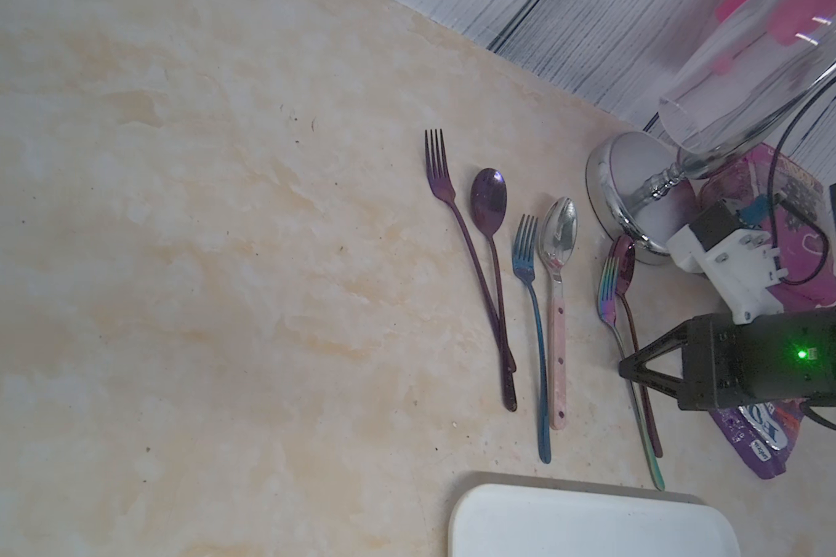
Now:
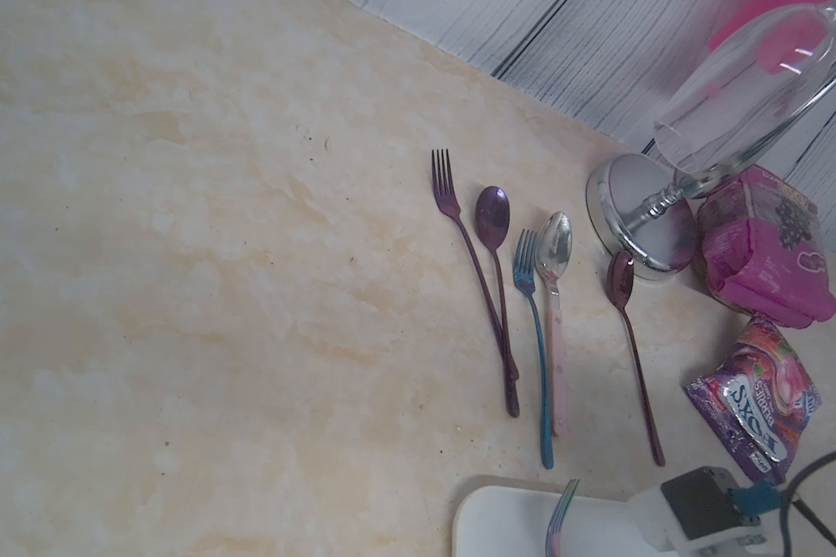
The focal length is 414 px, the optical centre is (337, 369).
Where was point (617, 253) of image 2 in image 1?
[617, 237]
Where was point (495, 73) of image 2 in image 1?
[491, 46]
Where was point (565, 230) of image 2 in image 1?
[570, 216]
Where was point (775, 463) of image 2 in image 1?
[776, 451]
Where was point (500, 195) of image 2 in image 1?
[497, 178]
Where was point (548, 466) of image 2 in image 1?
[546, 461]
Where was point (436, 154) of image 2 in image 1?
[429, 135]
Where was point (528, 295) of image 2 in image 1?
[527, 283]
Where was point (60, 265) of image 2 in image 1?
[28, 261]
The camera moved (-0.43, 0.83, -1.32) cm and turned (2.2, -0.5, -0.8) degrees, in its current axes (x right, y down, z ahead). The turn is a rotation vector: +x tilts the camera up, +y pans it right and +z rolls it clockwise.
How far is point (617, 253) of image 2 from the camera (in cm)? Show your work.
In image 1: (617, 237)
Lens distortion: small
Corrected for the turn = (617, 237) rotated by (-2.2, 0.5, 0.8) degrees = (621, 257)
Parallax in x = 621 − 617 = 4 px, too small to triangulate
Depth by eye ≈ 44.0 cm
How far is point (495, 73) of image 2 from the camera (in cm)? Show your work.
In image 1: (491, 46)
Lens distortion: small, but non-square pixels can throw off triangulation
Depth by eye ≈ 47.0 cm
